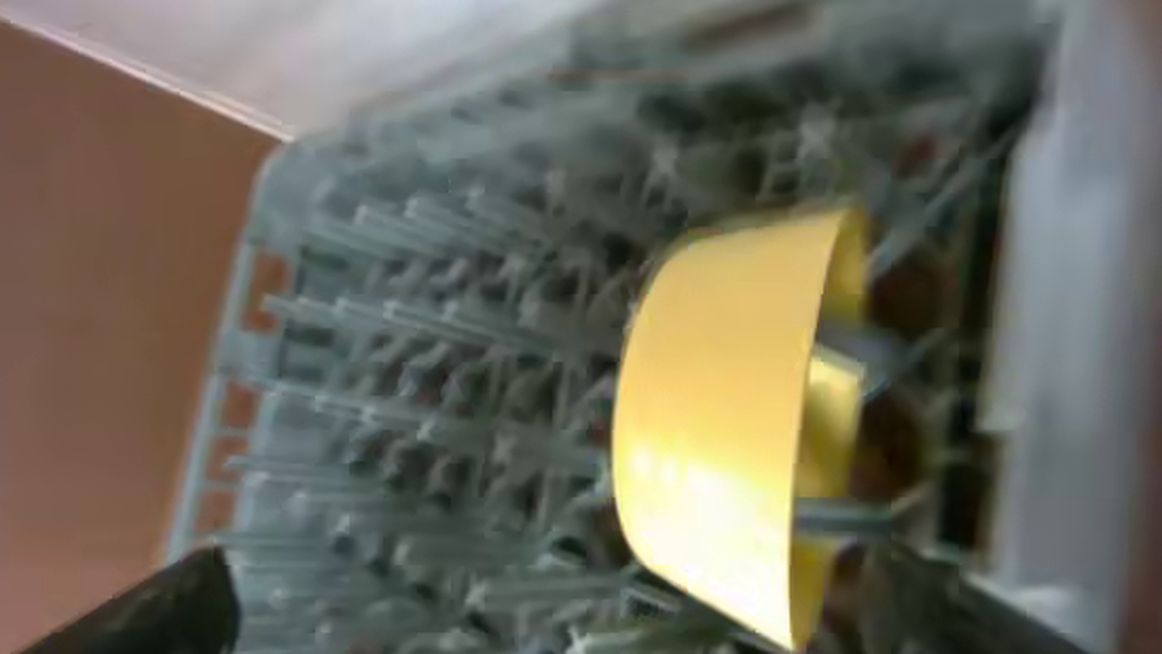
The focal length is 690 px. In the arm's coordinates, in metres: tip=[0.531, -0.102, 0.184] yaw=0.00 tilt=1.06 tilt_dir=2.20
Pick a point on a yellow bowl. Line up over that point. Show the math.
Yellow bowl: at (724, 443)
Where the gripper would land: (968, 580)
Error right in the picture ≈ -0.015 m
Error up in the picture ≈ 0.030 m
Picture right, in the arm's axes = (cos(yaw), sin(yaw)) = (cos(0.00), sin(0.00)) = (1.000, 0.000)
Picture up, in the arm's axes = (-sin(yaw), cos(yaw)) = (0.000, 1.000)
Move = error right · picture right + error up · picture up = -0.015 · (1.000, 0.000) + 0.030 · (0.000, 1.000) = (-0.015, 0.030) m
Target = tip + move = (0.531, -0.102) + (-0.015, 0.030) = (0.516, -0.072) m
Distance to move = √((-0.015)² + 0.030²) = 0.034 m
Lined up before moving (within 0.02 m)? 0.034 ≥ 0.02, so no
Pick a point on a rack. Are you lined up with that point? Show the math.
Rack: at (405, 358)
Where the gripper would land: (968, 580)
Error right in the picture ≈ -0.311 m
Error up in the picture ≈ 0.135 m
Picture right, in the arm's axes = (cos(yaw), sin(yaw)) = (cos(0.00), sin(0.00)) = (1.000, 0.000)
Picture up, in the arm's axes = (-sin(yaw), cos(yaw)) = (0.000, 1.000)
Move = error right · picture right + error up · picture up = -0.311 · (1.000, 0.000) + 0.135 · (0.000, 1.000) = (-0.311, 0.135) m
Target = tip + move = (0.531, -0.102) + (-0.311, 0.135) = (0.220, 0.033) m
Distance to move = √((-0.311)² + 0.135²) = 0.339 m
Lined up (within 0.02 m)? 0.339 ≥ 0.02, so no
